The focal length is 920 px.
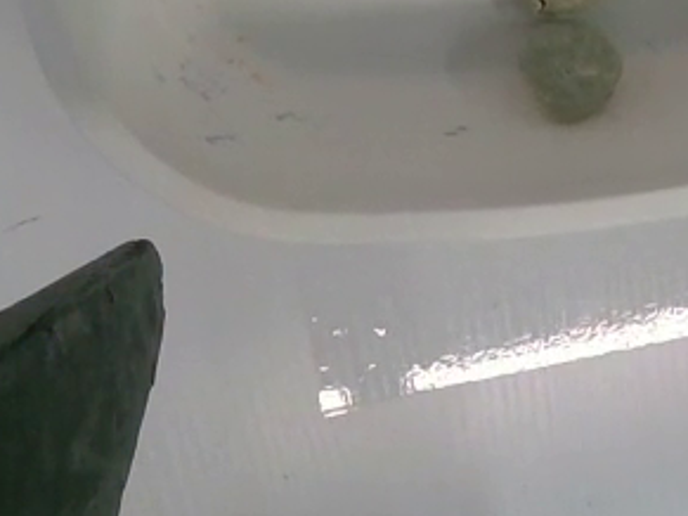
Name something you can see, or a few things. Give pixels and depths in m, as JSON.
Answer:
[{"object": "table", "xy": [433, 479], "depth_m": 0.324}]

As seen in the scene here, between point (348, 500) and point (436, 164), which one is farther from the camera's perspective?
point (348, 500)

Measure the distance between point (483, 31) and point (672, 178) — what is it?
3.33 inches

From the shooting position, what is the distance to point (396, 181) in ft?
0.766

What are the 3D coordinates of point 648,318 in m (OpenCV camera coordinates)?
(0.104, 0.021, 0.310)

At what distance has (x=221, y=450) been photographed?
1.041 feet

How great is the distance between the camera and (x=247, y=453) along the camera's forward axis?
31.8 cm

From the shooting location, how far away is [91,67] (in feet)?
0.664

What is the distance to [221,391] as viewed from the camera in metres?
0.311

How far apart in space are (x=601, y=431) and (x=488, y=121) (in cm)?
12.4

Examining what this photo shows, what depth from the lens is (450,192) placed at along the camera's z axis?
226mm

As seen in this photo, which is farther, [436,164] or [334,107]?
[334,107]

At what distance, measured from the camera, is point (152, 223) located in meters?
0.293

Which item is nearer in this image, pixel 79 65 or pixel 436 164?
pixel 79 65

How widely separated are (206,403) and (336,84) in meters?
0.113

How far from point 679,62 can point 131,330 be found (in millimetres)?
204

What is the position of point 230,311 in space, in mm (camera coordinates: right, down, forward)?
(-35, 16, 303)

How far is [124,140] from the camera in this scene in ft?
0.675
